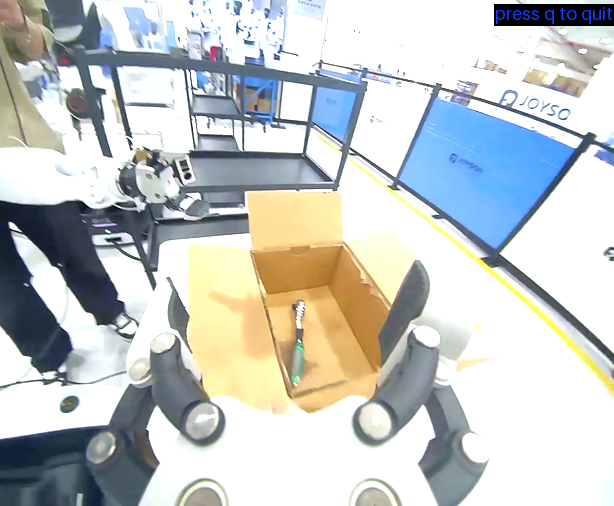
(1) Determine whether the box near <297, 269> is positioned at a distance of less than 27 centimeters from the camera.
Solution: no
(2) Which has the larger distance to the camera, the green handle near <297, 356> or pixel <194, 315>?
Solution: the green handle near <297, 356>
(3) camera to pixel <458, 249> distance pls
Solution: 208.1 centimeters
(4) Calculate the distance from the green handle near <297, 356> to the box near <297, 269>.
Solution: 19.9 centimeters
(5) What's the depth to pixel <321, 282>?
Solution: 63.0 centimeters
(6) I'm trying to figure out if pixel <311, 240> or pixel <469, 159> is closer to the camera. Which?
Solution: pixel <311, 240>
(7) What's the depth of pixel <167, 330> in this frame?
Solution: 8.4 centimeters
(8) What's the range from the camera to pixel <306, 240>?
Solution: 53.6 centimeters
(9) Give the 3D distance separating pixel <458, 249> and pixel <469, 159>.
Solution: 83.1 centimeters
